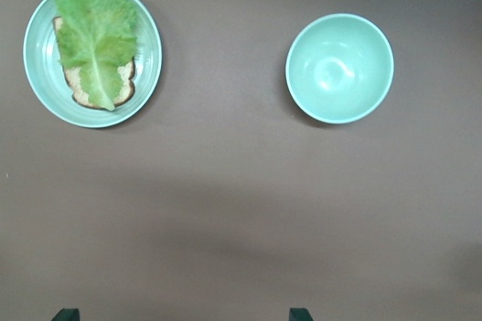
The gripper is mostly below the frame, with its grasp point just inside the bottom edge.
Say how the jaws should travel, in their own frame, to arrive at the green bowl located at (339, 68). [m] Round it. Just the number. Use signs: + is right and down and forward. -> [+0.19, -0.19, +0.34]
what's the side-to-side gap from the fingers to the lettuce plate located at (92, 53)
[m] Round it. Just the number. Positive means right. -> -0.15
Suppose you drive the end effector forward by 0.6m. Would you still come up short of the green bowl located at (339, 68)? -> no
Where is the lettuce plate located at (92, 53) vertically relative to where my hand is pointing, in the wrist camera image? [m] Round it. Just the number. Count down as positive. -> -0.21
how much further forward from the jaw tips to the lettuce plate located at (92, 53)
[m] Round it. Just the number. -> 0.33
